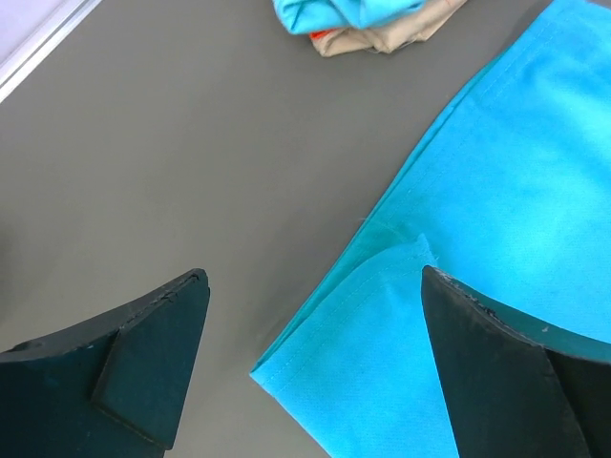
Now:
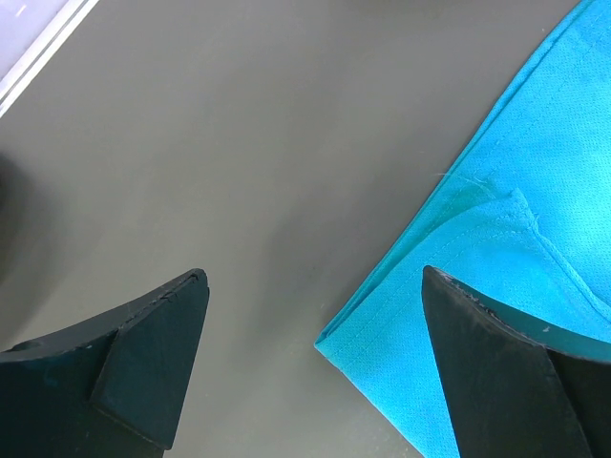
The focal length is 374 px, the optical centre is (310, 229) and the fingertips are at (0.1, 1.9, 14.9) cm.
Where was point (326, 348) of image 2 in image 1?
[259, 376]
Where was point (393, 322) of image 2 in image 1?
[320, 351]
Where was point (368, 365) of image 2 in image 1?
[296, 391]
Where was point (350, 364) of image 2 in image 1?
[281, 391]
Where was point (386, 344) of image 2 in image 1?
[313, 371]
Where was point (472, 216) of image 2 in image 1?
[386, 256]
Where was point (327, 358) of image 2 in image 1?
[261, 385]
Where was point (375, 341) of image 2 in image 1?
[303, 369]
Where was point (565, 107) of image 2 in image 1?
[464, 162]
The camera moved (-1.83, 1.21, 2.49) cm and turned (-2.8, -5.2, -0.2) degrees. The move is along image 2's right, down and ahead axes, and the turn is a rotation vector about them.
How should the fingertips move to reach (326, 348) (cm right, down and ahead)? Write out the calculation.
Same point in image 1: (259, 376)
Lens distortion: small
Without the rotation = (259, 376) rotated by (2.8, 5.2, 0.2) degrees = (293, 354)
Disparity in x = 293 - 326 = -33 px
Pixels from centre = 293 - 310 = -17 px
Depth = (focal length * move right - pixels from centre * move ahead) / disparity = (374 * (-1.83) - (-17) * 2.49) / (-33) = (-684.42 - (-42.33)) / (-33) = -642.09 / (-33) = 19.5 cm
Right of the camera = (x - centre x) * depth / focal length = (326 - 310) * 19.5 / 374 = 0.8 cm
Down from the camera = (y - centre y) * depth / focal length = (348 - 229) * 19.5 / 374 = 6.2 cm
Offset = (right, down, depth) - fingertips = (0.8, 6.2, 19.5) - (0.1, 1.9, 14.9) = (0.7, 4.3, 4.6) cm
Between the fingers? no
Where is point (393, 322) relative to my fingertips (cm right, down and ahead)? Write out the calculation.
Same point in image 1: (320, 351)
Lens distortion: small
Without the rotation = (320, 351) rotated by (2.8, 5.2, 0.2) degrees = (353, 332)
Disparity in x = 353 - 393 = -40 px
Pixels from centre = 353 - 310 = 43 px
Depth = (focal length * move right - pixels from centre * move ahead) / disparity = (374 * (-1.83) - 43 * 2.49) / (-40) = (-684.42 - 107.07) / (-40) = -791.49 / (-40) = 19.8 cm
Right of the camera = (x - centre x) * depth / focal length = (393 - 310) * 19.8 / 374 = 4.4 cm
Down from the camera = (y - centre y) * depth / focal length = (322 - 229) * 19.8 / 374 = 4.9 cm
Offset = (right, down, depth) - fingertips = (4.4, 4.9, 19.8) - (0.1, 1.9, 14.9) = (4.3, 3.0, 4.9) cm
Between the fingers? no
